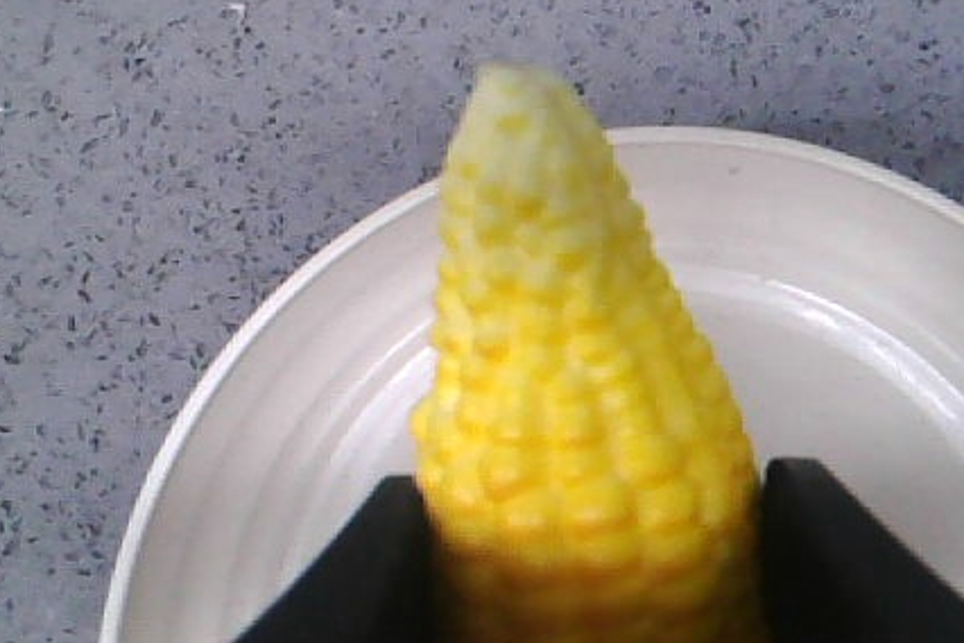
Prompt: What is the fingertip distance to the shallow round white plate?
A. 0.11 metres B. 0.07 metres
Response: A

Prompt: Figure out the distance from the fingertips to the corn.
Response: 0.02 metres

